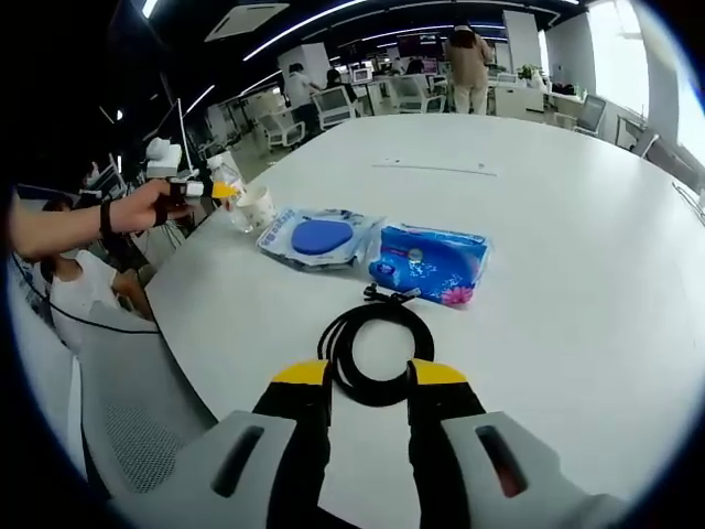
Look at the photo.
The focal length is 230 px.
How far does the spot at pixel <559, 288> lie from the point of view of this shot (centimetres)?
20.0cm.
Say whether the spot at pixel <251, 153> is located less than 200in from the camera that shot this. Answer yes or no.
Yes.
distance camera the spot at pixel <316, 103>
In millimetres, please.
2504mm.
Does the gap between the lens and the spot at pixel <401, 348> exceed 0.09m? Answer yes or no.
Yes.
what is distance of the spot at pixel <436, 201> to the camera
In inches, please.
14.6in.
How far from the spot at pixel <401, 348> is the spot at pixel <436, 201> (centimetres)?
25.8cm.
